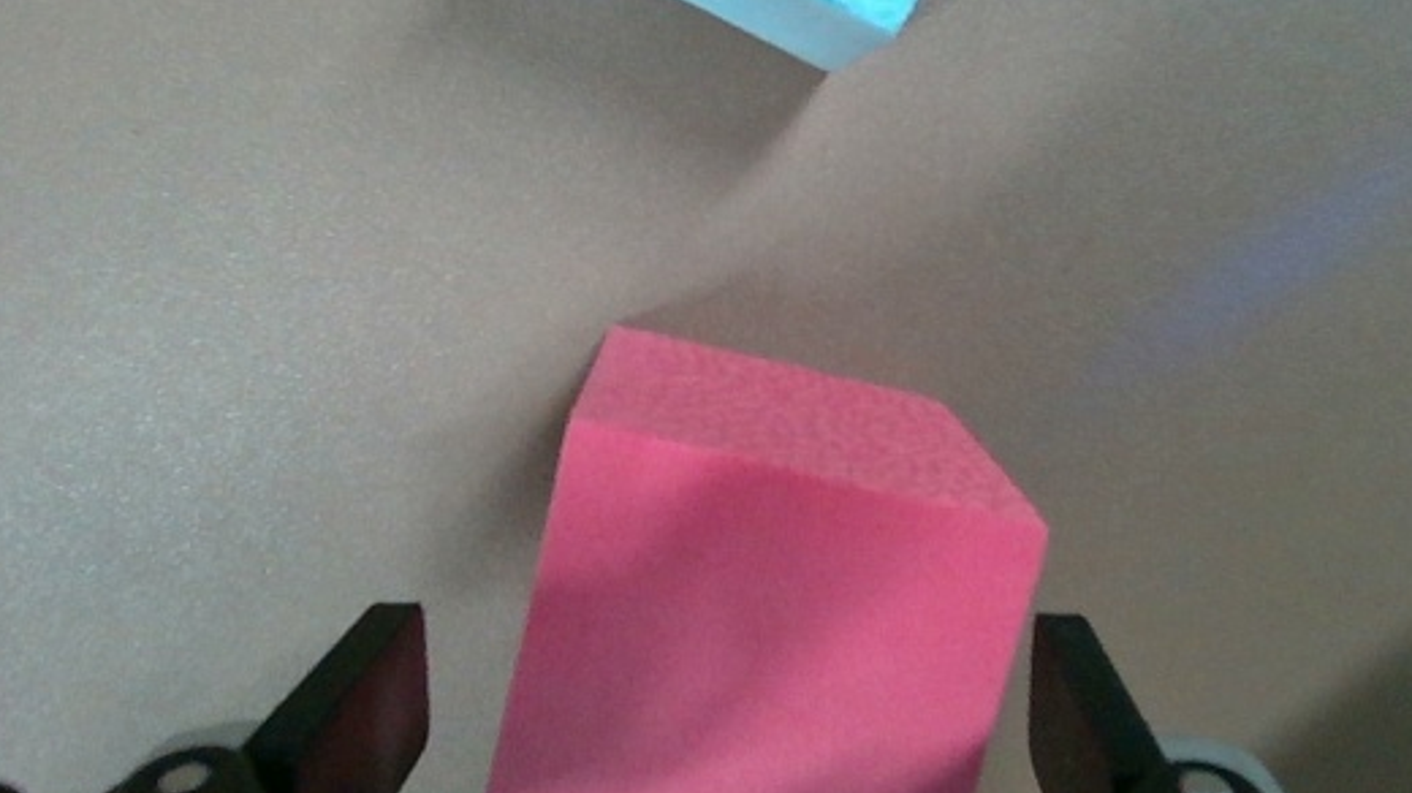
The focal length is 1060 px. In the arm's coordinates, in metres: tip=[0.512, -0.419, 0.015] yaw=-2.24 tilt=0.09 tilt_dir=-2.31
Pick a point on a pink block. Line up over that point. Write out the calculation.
Pink block: pixel (791, 563)
Where the gripper would land: (729, 667)
Offset right in the picture ~ 0.007 m
Offset up in the picture ~ 0.032 m
Picture right, in the arm's axes = (cos(yaw), sin(yaw)) = (cos(-2.24), sin(-2.24)) = (-0.620, -0.784)
Picture up, in the arm's axes = (-sin(yaw), cos(yaw)) = (0.784, -0.620)
Move = offset right * picture right + offset up * picture up = 0.007 * (-0.620, -0.784) + 0.032 * (0.784, -0.620) = (0.021, -0.025) m
Goal = tip + move = (0.512, -0.419) + (0.021, -0.025) = (0.533, -0.444) m
Distance to move = sqrt(0.021**2 + (-0.025)**2) = 0.033 m
Lined up to begin with (within 0.02 m)? 0.033 >= 0.02, so no
